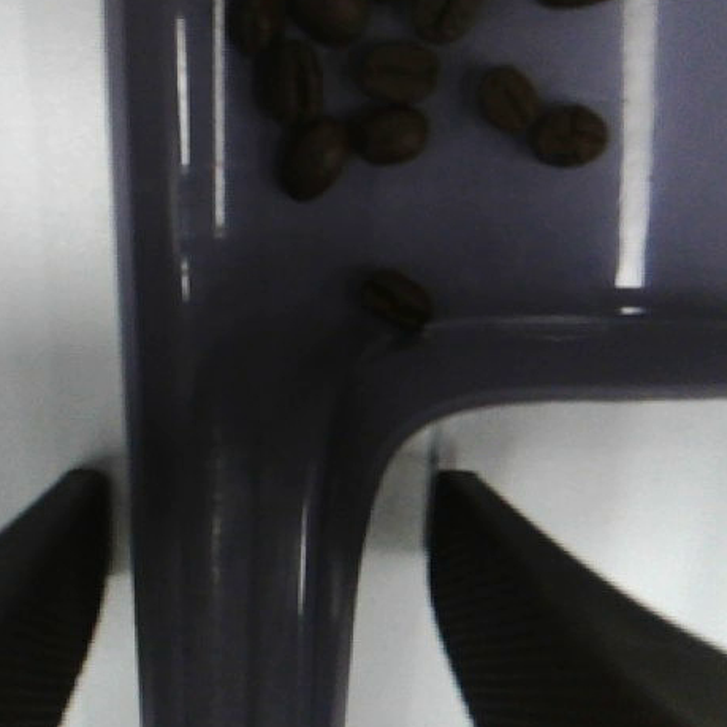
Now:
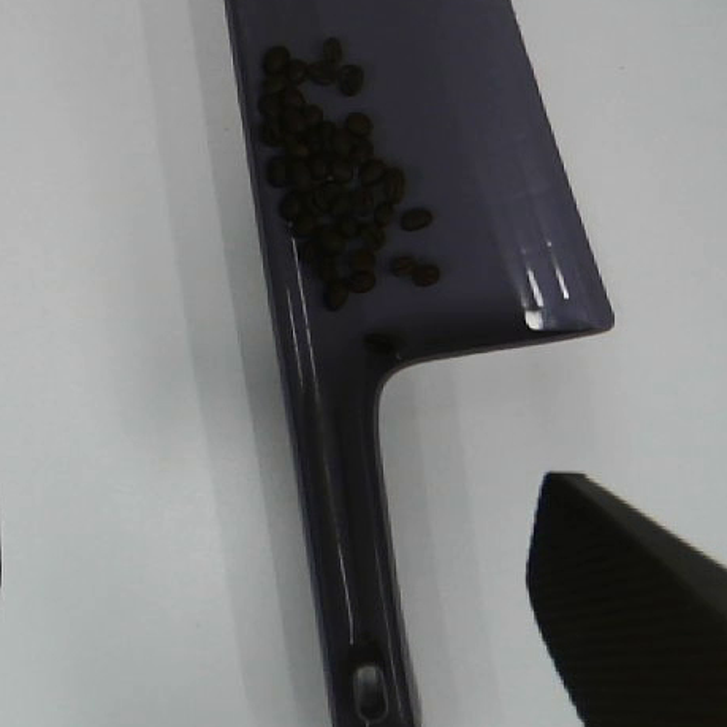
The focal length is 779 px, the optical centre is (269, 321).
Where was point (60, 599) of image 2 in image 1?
out of view
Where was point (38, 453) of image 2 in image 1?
out of view
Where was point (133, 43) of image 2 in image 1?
out of view
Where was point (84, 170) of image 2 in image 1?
out of view
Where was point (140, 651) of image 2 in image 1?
out of view
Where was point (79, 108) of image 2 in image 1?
out of view
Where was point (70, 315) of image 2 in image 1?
out of view
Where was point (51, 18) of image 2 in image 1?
out of view
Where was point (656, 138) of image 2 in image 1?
out of view
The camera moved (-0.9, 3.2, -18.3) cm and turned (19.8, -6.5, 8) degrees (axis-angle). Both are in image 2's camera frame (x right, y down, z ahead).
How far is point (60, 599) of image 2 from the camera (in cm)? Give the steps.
Match in image 1: out of view, so can't triangulate
Depth by eye: about 29.1 cm
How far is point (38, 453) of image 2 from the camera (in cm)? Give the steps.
Match in image 1: out of view, so can't triangulate
Depth by eye: about 28.7 cm
